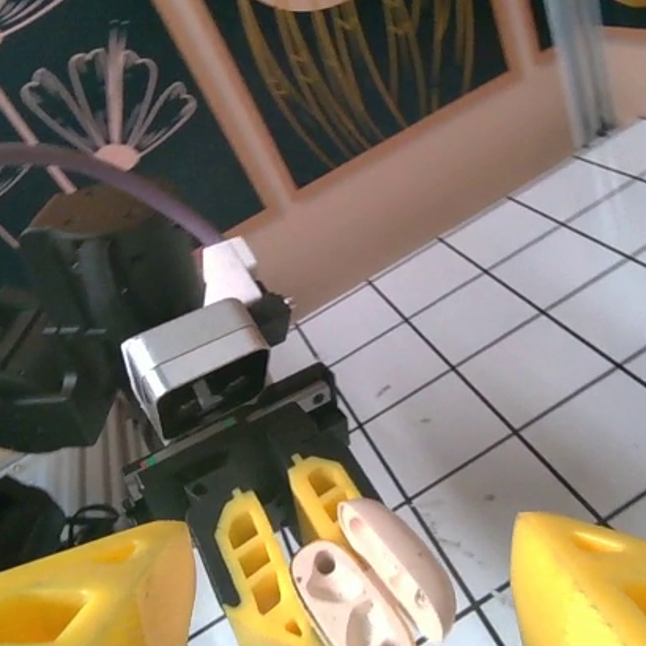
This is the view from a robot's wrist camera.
<question>In the gripper's own frame, what's the up/down move from the current aim to the case at pixel (360, 605)? Use metres. Use a full sentence.</question>
<answer>In the gripper's frame, the case at pixel (360, 605) sits relative to its pointing line, up or down, at 0.097m down.</answer>
<question>The gripper needs to line up with the case at pixel (360, 605); what side-to-side move does that take? Use metres. Use a full sentence.</question>
<answer>The sideways correction needed to align the end effector with the case at pixel (360, 605) is 0.006m right.</answer>
<question>In the approach direction, what's the distance between the fingertips and the case at pixel (360, 605)? Use metres. Use a full sentence.</question>
<answer>Moving straight along its axis, the tool tip reaches the level of the case at pixel (360, 605) after 0.068m.</answer>
